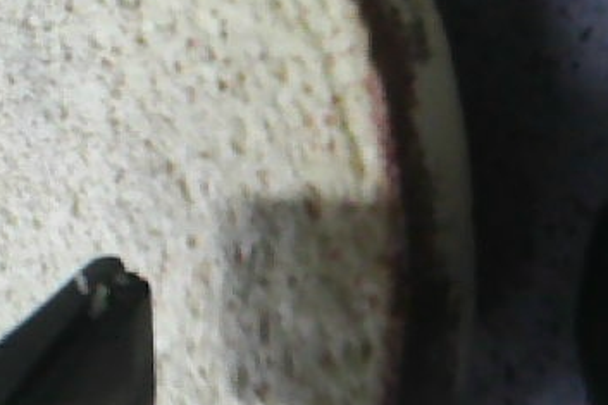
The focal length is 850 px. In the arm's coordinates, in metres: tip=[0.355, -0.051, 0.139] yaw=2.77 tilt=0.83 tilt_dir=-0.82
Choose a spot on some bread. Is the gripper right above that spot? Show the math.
Bread: pixel (202, 88)
Spot straight below the gripper: (366, 314)
Gap right in the picture ~ -0.033 m
Gap up in the picture ~ 0.030 m
Picture right, in the arm's axes = (cos(yaw), sin(yaw)) = (cos(2.77), sin(2.77)) = (-0.932, 0.363)
Picture up, in the arm's axes = (-sin(yaw), cos(yaw)) = (-0.363, -0.932)
Move = gap right * picture right + gap up * picture up = -0.033 * (-0.932, 0.363) + 0.030 * (-0.363, -0.932) = (0.020, -0.040) m
New position = tip + move = (0.355, -0.051) + (0.020, -0.040) = (0.375, -0.091) m
Length of the move = sqrt(0.020**2 + (-0.040)**2) = 0.045 m
Lined up (within 0.02 m)? 0.045 >= 0.02, so no
